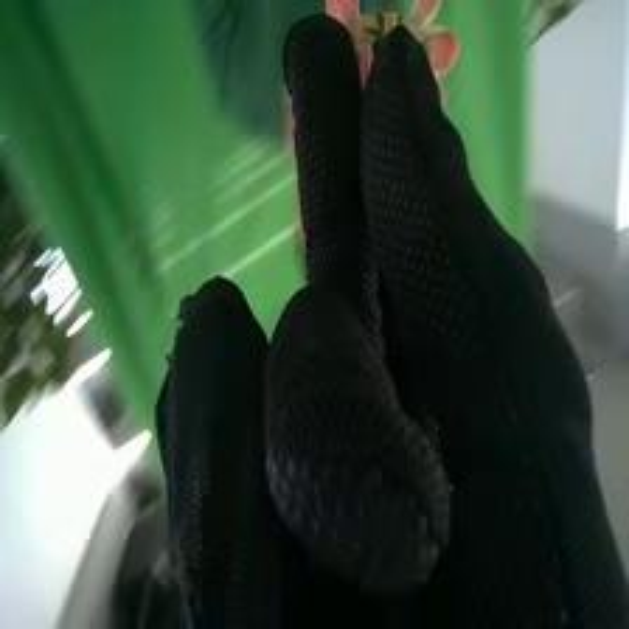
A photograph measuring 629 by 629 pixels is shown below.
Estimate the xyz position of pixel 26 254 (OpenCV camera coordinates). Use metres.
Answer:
(-2.146, -0.240, 2.318)

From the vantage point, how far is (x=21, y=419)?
2.684m

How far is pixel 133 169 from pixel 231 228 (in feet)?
1.272

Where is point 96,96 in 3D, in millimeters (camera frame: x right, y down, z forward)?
(-794, -435, 1129)

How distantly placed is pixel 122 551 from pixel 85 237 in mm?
3046

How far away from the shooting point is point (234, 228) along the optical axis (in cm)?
135.0

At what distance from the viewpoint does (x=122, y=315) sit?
1.336 m

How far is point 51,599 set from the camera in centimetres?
265.7

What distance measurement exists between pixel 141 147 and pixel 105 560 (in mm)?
3098

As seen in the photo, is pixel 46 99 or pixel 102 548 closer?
pixel 46 99

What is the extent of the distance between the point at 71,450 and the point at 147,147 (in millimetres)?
2807

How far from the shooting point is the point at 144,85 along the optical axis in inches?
45.31

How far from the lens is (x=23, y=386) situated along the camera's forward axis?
245.1 cm

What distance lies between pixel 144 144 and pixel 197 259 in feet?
1.038

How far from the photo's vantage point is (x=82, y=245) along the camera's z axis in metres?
1.232

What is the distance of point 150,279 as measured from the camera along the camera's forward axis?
1330 millimetres

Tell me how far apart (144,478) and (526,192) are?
3.854 meters

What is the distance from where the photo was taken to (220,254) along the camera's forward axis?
1368 millimetres

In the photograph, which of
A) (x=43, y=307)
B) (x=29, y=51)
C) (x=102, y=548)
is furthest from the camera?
(x=102, y=548)

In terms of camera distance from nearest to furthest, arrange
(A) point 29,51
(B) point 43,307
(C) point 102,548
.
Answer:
(A) point 29,51, (B) point 43,307, (C) point 102,548

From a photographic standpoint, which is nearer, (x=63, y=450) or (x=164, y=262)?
(x=164, y=262)

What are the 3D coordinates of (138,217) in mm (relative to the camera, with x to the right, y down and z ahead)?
(-722, -214, 1273)
